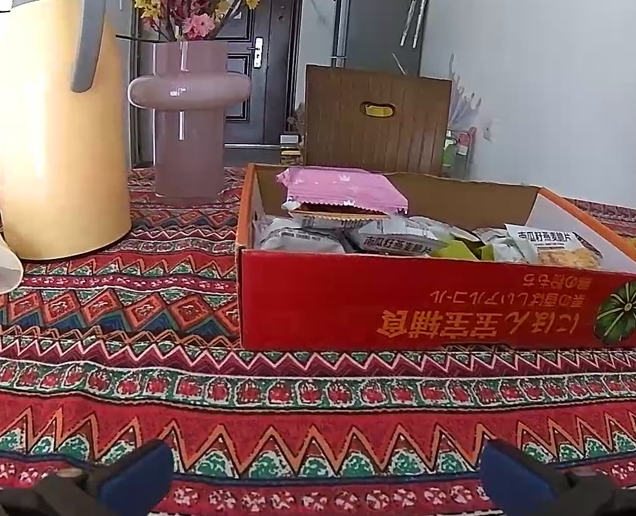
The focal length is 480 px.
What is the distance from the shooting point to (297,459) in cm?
21.9

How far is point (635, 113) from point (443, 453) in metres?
1.214

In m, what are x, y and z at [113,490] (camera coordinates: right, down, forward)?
(-0.047, 0.051, 0.092)

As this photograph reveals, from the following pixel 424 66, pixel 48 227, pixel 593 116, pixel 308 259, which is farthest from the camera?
pixel 424 66

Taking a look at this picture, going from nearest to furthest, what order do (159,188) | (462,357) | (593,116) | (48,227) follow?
(462,357), (48,227), (159,188), (593,116)

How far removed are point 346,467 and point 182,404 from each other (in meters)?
0.096

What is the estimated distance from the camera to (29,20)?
333 mm

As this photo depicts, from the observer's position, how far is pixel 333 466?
8.55 inches

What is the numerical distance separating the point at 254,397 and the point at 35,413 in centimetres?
13.0

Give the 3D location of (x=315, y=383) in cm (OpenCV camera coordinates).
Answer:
(-0.1, 7.3, 27.6)

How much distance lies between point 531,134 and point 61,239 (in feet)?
5.332

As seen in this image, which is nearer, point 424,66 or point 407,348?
point 407,348

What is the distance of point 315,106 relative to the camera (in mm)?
1259

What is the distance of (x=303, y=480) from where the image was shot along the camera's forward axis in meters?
0.207

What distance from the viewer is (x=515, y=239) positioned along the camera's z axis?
0.351 metres

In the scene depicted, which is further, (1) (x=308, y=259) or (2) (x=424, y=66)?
(2) (x=424, y=66)

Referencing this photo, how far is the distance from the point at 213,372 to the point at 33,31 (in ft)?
1.098

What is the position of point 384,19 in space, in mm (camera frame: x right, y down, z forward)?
(417, -1586, 2876)

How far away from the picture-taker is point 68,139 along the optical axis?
37.7 centimetres

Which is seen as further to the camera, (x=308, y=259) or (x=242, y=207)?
(x=242, y=207)

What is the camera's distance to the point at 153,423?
233 millimetres

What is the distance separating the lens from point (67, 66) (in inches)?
13.82

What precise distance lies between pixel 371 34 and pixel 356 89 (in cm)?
196.6
